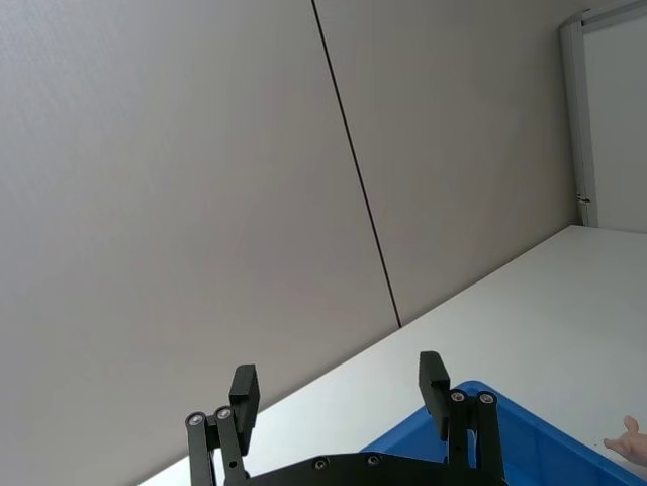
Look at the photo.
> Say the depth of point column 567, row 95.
Roughly 67.9 cm from the viewpoint.
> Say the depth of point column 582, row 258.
Roughly 63.7 cm from the viewpoint.
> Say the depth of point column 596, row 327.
Roughly 48.4 cm from the viewpoint.
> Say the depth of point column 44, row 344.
Roughly 39.4 cm from the viewpoint.
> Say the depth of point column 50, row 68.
Roughly 37.4 cm from the viewpoint.
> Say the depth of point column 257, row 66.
Roughly 46.2 cm from the viewpoint.
